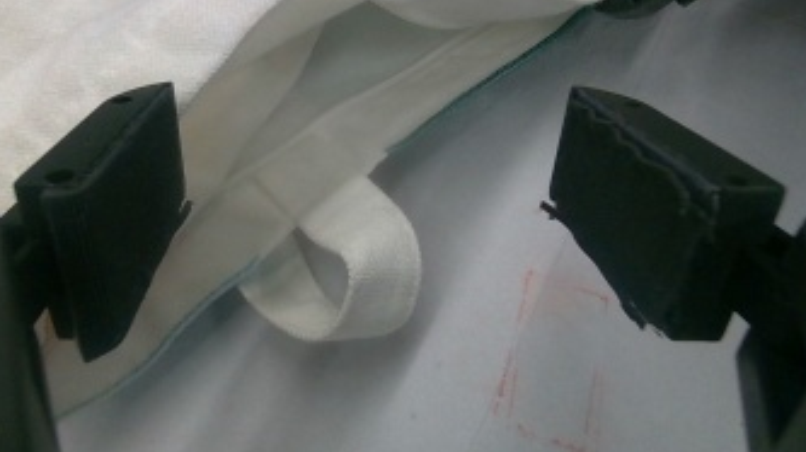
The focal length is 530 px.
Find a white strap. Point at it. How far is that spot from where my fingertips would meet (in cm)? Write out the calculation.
Where the fingertips would meet: at (357, 144), depth ≈ 10.8 cm
White strap: at (357, 226), depth ≈ 13.4 cm
Forward = object depth - fingertip depth = 13.4 - 10.8 = 2.6 cm
Right of the fingertips ≈ 0.1 cm
Down from the fingertips ≈ 2.0 cm
Total distance = sqrt(forward^2 + right^2 + down^2) = sqrt(2.6^2 + 0.1^2 + 2.0^2) = 3.3 cm
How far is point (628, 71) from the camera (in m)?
0.197
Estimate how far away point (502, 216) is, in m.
0.167
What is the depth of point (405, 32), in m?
0.170
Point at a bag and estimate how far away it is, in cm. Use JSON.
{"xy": [325, 1], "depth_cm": 12.6}
